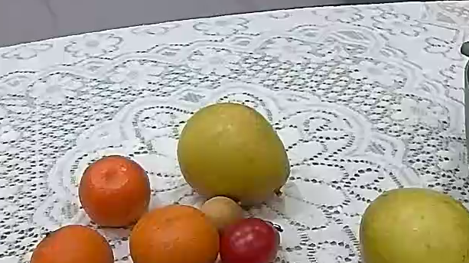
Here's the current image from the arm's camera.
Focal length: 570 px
Query: If you stood opposite the camera facing the lens, which side is the small bright orange mandarin at column 114, row 189 on, left or right?
Result: right
Query: Would moving the large yellow-green pear-shaped fruit at column 229, row 152 a bit to the right, as the camera sees it, bring it sideways closer to the small bright orange mandarin at column 114, row 189?
Result: no
